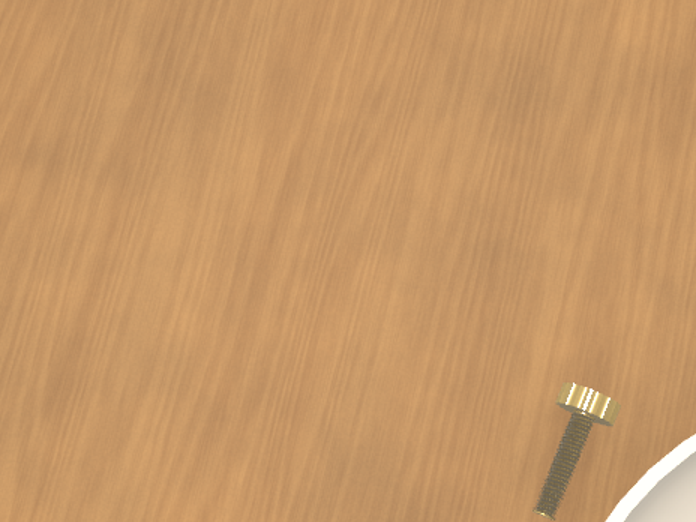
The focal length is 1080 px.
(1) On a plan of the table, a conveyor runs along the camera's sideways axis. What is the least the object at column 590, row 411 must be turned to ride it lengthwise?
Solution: 66 deg
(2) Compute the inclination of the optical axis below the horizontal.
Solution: 75 deg
